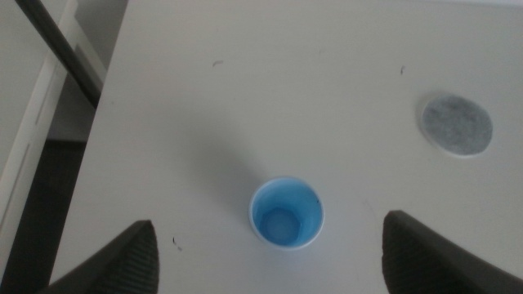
the cup left/right of gripper - Right
the cup forward distance from tips along the tool axis - 263 mm
